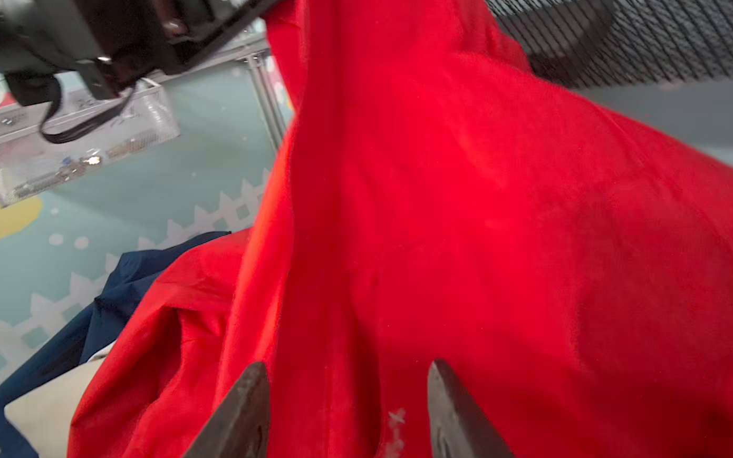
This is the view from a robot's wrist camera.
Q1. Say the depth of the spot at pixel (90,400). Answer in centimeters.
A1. 28.2 cm.

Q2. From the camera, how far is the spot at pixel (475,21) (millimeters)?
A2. 145 mm.

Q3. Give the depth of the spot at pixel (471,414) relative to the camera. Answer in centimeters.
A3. 8.1 cm.

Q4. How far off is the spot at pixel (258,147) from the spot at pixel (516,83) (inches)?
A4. 30.4 in.

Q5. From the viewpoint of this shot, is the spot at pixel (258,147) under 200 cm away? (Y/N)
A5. Y.

